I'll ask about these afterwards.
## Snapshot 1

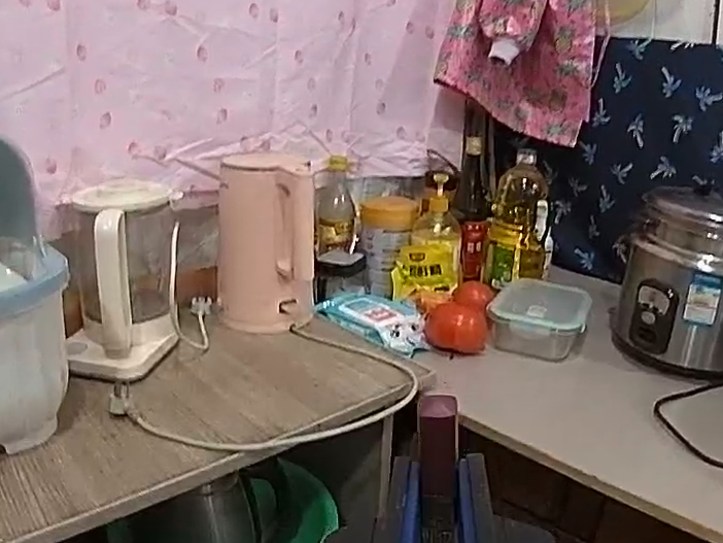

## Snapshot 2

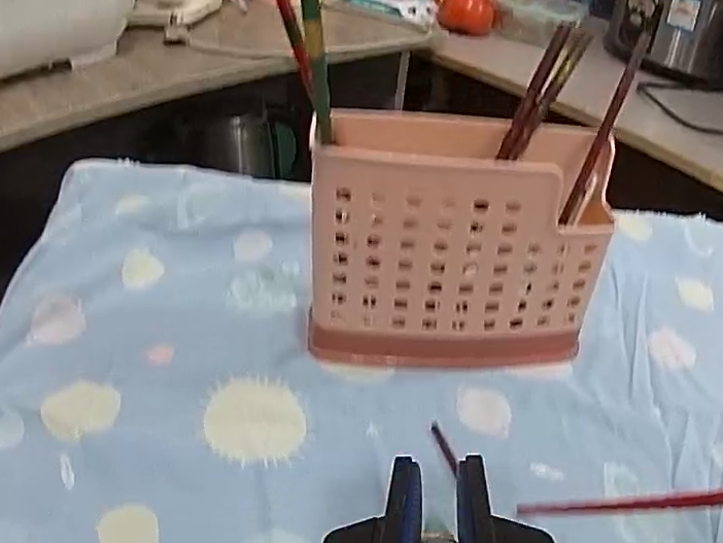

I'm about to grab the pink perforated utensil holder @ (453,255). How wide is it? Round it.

7 inches

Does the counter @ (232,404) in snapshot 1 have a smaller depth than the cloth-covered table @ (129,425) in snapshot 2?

no

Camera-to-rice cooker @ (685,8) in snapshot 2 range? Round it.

36 inches

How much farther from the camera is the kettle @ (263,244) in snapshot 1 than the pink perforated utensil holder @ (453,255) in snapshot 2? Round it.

19 inches

